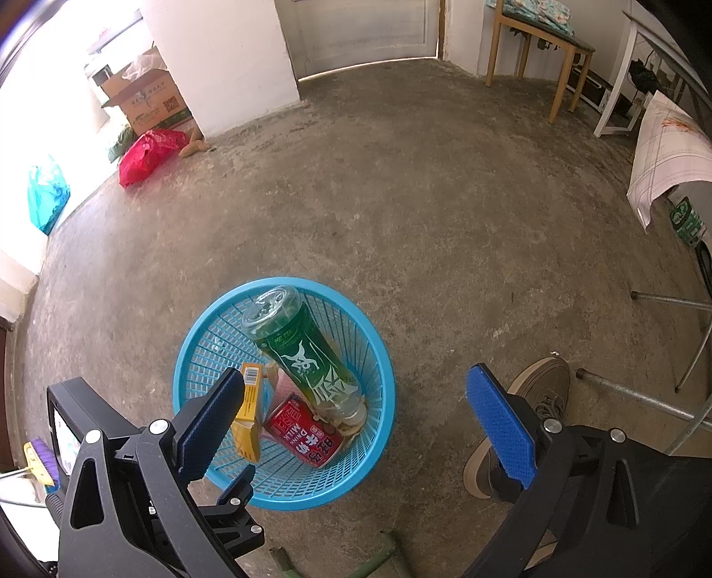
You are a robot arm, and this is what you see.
(1) distance camera the blue plastic basket near (378, 355)
Reply in plain English.
Solution: 26.1 cm, roughly.
(2) Give the depth of the yellow carton near (247, 418) relative to the camera. Reply in plain English.
Solution: Close to 27.3 cm.
(3) Tell me how far into the scene the red milk can near (307, 437) sits, measured from the camera. Reply in plain English.
Solution: 29.3 cm or so.
(4) How far is the red milk can near (307, 437) from the green bottle near (307, 355)? Reply in plain English.
Solution: Around 10.6 cm, point to point.
(5) Looking at this photo, what's the depth of the green bottle near (307, 355)? Reply in plain English.
Solution: Roughly 28.3 cm.
(6) need distance the spot at (268, 496) to the red bag near (147, 155)
Reply in plain English.
Solution: Around 111.6 cm.
